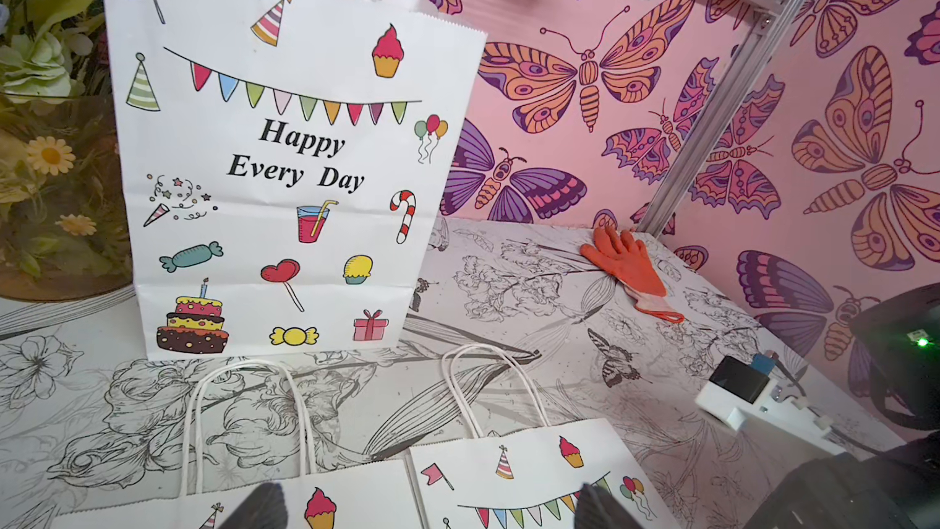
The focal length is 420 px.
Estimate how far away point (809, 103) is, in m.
0.635
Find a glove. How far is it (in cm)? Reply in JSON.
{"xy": [616, 252], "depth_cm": 71.3}
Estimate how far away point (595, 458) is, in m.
0.369
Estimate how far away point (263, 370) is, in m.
0.351
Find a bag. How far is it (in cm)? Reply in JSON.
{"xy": [290, 118], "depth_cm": 25.6}
